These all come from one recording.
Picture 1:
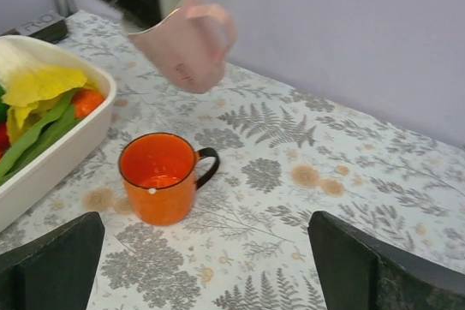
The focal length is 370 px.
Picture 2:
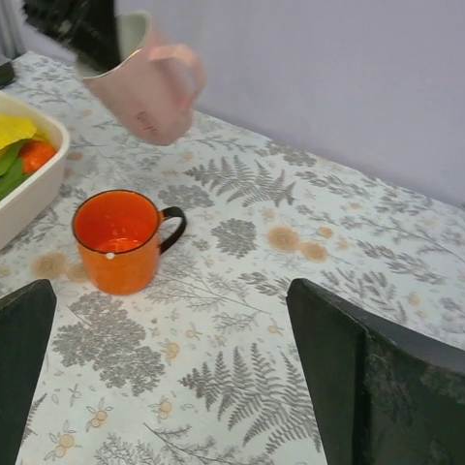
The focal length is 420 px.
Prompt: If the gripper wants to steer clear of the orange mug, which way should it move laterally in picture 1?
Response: Right

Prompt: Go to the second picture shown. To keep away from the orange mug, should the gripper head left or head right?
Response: Right

